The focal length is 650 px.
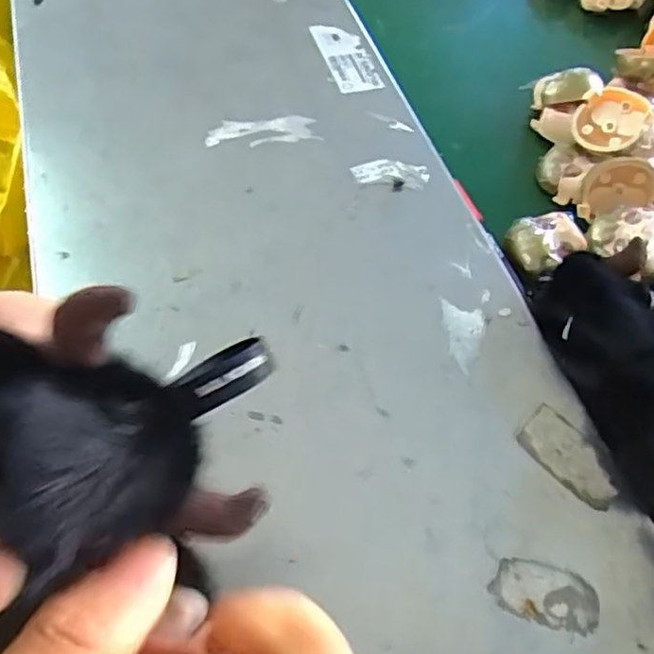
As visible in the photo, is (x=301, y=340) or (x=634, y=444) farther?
(x=301, y=340)

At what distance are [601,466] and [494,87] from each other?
0.30m

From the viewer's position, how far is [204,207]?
0.38m

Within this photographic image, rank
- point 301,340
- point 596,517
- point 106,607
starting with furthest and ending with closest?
1. point 301,340
2. point 596,517
3. point 106,607

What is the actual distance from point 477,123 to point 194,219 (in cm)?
22.4

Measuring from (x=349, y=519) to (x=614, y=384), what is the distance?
0.447 ft

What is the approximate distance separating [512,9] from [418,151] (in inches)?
9.33

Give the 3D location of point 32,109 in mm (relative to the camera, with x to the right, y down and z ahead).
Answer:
(-187, -140, 422)

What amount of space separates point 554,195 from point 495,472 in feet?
0.69

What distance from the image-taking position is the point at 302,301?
1.127 feet

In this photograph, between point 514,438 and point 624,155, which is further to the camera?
point 624,155

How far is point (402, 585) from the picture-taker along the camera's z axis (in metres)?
0.27

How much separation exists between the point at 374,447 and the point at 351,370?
41 millimetres

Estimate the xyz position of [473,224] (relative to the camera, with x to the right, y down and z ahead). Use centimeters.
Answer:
(8.5, -6.0, 37.2)

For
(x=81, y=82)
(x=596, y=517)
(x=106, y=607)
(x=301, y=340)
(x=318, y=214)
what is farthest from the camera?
(x=81, y=82)

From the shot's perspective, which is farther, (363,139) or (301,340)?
(363,139)

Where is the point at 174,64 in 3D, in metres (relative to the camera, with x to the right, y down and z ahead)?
(-0.108, -0.187, 0.458)

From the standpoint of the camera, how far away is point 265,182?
1.270ft

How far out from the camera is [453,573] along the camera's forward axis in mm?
272

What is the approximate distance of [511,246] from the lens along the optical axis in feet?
1.28

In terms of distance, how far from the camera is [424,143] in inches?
16.10

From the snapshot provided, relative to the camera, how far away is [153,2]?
0.49 meters

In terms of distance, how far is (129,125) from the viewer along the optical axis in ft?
1.38
